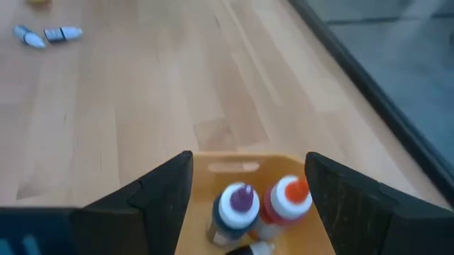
If the gripper were to line up with the bottle at pixel (286, 204), would it shift left or right? -> Confirmed: right.
Hey, is the tan tray at pixel (221, 168) within 2 inches of your fingertips right now? Return a boolean. -> False
Give the along-axis distance from the fingertip plane to the bottle at pixel (286, 204). -> About 1.5 inches along the axis.
In the camera's picture, would you move the gripper up or down to point at the bottle at pixel (286, 204)? -> The answer is down.
